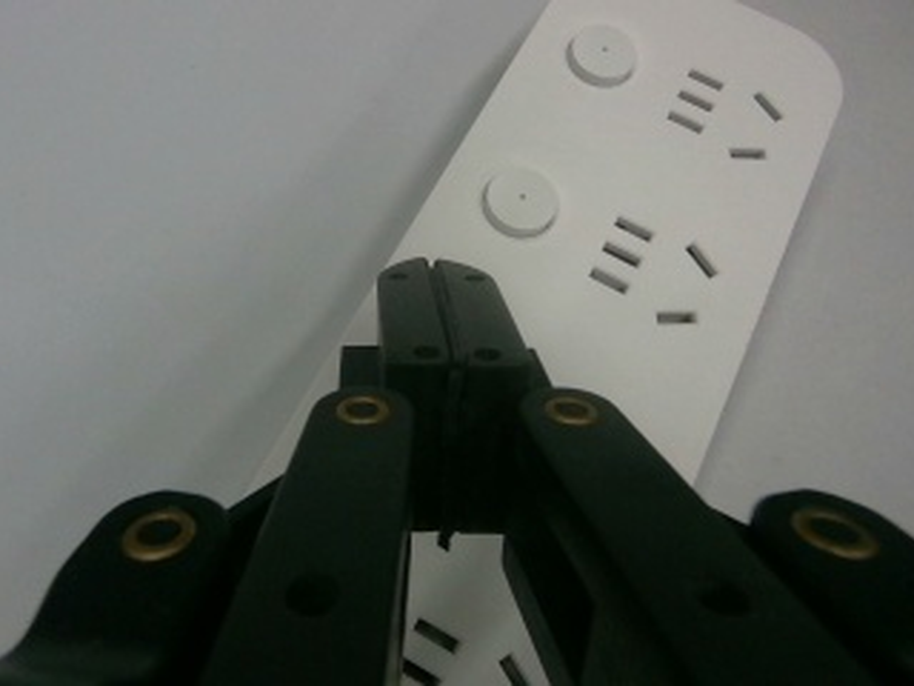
Before I pick it up, is the round button wider than 0.04 metres? Answer yes or no.
no
